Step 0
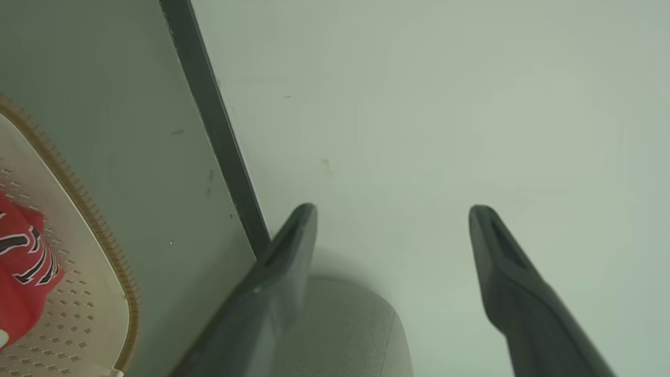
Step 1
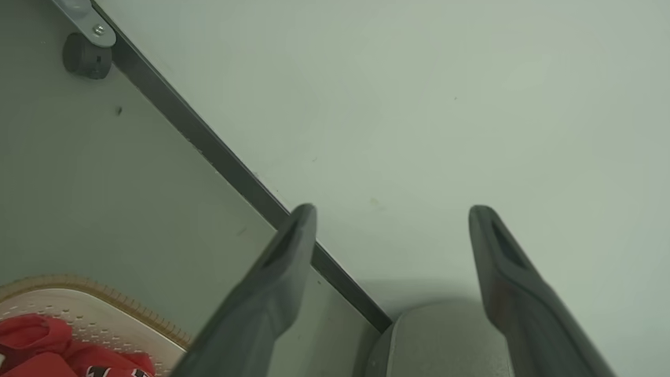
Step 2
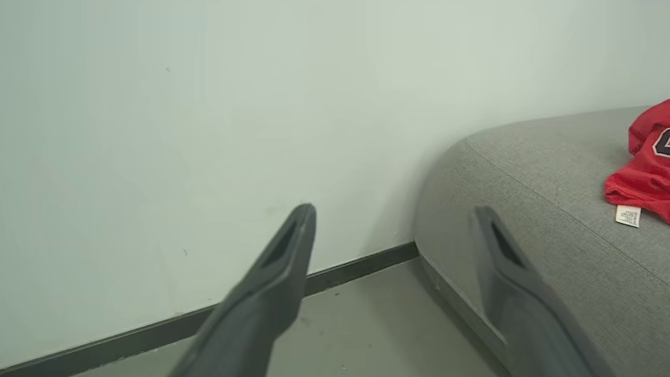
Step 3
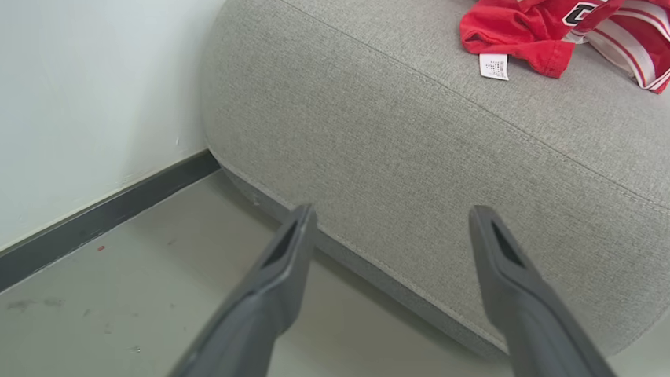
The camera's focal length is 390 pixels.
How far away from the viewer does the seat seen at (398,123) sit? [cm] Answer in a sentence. The seat seen at (398,123) sits 33.0 centimetres from the camera.
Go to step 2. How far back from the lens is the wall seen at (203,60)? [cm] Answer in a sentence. The camera is separated from the wall seen at (203,60) by 42.0 centimetres.
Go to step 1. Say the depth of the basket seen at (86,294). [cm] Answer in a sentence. The basket seen at (86,294) is at a depth of 34.5 centimetres.
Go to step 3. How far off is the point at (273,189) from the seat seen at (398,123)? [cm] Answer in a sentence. A string stretched from the seat seen at (398,123) to the point at (273,189) would measure 18.9 centimetres.
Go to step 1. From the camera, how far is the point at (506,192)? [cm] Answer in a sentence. The picture puts the point at (506,192) at a depth of 58.5 centimetres.
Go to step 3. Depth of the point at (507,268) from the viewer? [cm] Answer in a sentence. The distance between the lens and the point at (507,268) is 8.1 centimetres.
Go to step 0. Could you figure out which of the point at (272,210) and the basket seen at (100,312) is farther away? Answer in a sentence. Depth comparison of the point at (272,210) and the basket seen at (100,312): the farther is the point at (272,210).
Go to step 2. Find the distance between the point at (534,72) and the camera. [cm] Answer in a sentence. The point at (534,72) sits 66.3 centimetres from the camera.
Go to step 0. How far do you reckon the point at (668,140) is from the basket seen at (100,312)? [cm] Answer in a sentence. The actual distance between the point at (668,140) and the basket seen at (100,312) is close to 70.5 centimetres.
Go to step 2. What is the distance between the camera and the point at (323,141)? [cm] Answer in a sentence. The point at (323,141) appears at a camera distance of 54.7 centimetres.
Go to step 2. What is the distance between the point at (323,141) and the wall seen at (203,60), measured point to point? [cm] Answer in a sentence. The distance from the point at (323,141) to the wall seen at (203,60) is 19.0 centimetres.
